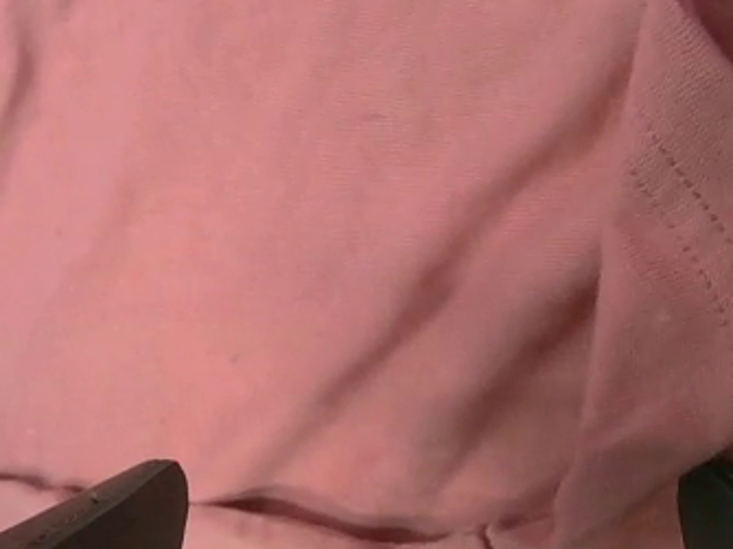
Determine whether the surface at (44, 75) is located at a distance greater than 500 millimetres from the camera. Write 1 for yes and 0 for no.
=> 0
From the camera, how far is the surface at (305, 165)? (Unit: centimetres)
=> About 20.1 centimetres.
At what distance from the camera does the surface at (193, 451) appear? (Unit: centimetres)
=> About 25.4 centimetres.
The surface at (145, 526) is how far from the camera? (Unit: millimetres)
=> About 131 millimetres.
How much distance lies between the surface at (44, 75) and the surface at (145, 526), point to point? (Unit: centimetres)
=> About 17.3 centimetres.
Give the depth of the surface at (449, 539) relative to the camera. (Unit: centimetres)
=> About 19.3 centimetres.
